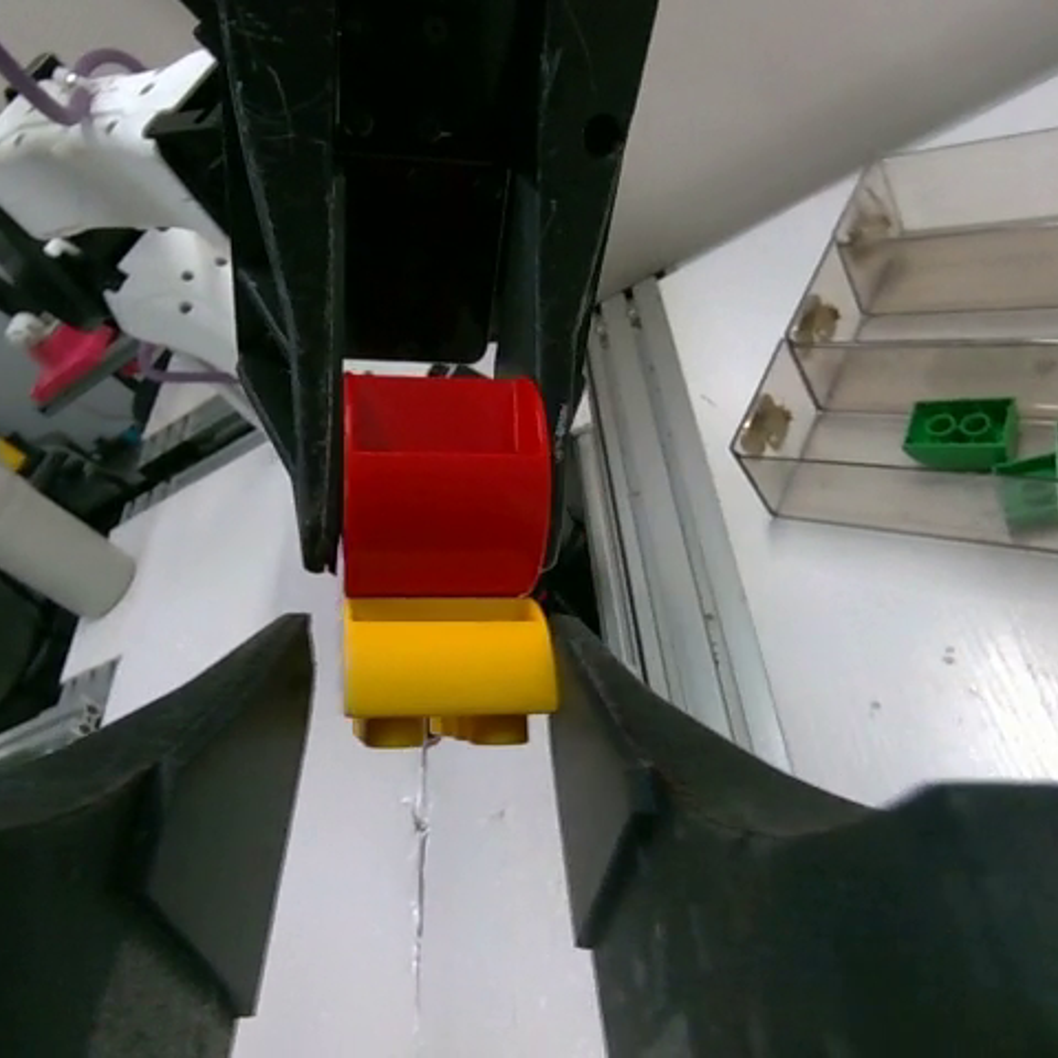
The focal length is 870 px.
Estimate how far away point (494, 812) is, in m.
0.49
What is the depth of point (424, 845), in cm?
50.7
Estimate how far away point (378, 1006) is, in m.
0.46
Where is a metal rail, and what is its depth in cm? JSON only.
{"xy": [673, 552], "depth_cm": 53.6}
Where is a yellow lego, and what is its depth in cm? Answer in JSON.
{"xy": [448, 662], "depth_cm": 13.2}
